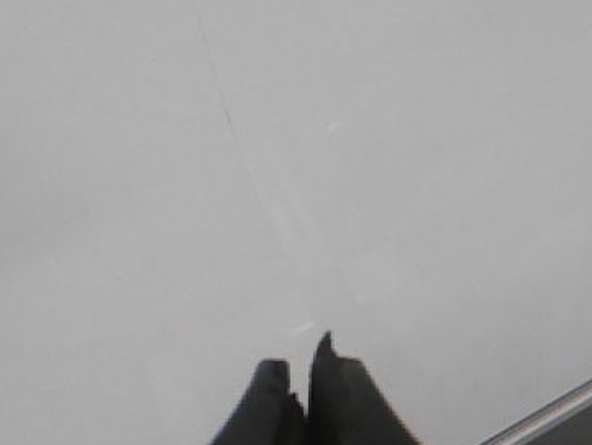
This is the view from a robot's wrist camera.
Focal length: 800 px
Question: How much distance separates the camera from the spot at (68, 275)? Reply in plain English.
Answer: The camera sees the spot at (68, 275) at a depth of 33.8 cm.

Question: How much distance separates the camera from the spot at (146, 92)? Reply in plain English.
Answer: The camera sees the spot at (146, 92) at a depth of 32.5 cm.

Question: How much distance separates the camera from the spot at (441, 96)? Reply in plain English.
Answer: The camera sees the spot at (441, 96) at a depth of 38.1 cm.

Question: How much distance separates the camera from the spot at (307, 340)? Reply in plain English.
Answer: The camera sees the spot at (307, 340) at a depth of 39.9 cm.

